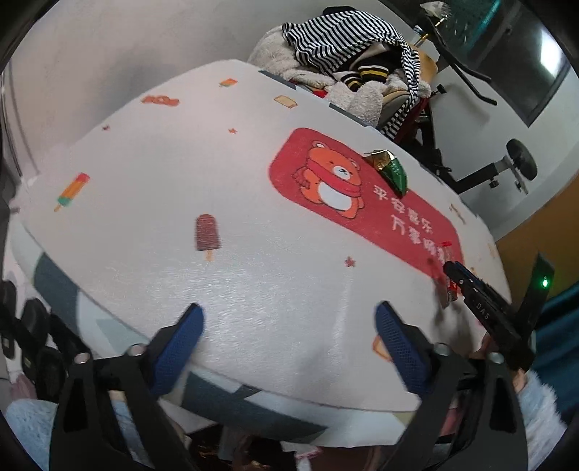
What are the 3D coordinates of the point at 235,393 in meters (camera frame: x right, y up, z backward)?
(-0.038, -0.111, -0.132)

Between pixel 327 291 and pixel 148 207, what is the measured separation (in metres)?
0.183

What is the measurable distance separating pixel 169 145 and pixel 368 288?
0.894 feet

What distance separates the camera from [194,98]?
0.901 ft

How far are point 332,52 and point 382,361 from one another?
0.854m

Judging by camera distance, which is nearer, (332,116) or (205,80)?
(205,80)

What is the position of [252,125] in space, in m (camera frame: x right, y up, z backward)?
(-0.050, 0.165, -0.286)

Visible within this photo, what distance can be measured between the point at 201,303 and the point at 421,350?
0.147 m

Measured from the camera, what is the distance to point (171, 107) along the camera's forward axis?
24.7 cm

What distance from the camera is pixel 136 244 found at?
0.509 ft

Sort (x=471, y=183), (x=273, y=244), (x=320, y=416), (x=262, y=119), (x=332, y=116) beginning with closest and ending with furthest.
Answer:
(x=320, y=416)
(x=273, y=244)
(x=262, y=119)
(x=332, y=116)
(x=471, y=183)

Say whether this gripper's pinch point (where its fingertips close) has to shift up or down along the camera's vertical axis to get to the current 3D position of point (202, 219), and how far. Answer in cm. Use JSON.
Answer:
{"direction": "up", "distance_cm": 5.4}

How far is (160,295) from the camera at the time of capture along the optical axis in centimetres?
14.6

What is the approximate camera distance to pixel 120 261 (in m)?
0.143

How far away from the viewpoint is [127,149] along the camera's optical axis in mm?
191

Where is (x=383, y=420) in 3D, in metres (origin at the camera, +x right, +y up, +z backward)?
(0.094, -0.175, -0.150)

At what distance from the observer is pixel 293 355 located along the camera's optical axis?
0.160m

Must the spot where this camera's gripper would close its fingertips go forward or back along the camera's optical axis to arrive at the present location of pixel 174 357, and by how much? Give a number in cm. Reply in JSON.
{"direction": "back", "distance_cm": 5.9}

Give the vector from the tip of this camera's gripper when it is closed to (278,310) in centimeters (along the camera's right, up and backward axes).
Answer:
(-0.7, -2.1, -4.4)

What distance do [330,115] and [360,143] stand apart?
0.092 m

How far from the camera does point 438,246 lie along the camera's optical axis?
312 millimetres

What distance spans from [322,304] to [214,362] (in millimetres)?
103

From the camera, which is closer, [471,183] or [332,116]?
[332,116]

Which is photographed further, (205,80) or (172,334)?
(205,80)

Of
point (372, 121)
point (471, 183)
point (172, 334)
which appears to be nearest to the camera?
point (172, 334)

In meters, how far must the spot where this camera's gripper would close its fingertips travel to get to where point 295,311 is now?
0.054

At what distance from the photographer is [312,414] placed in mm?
139
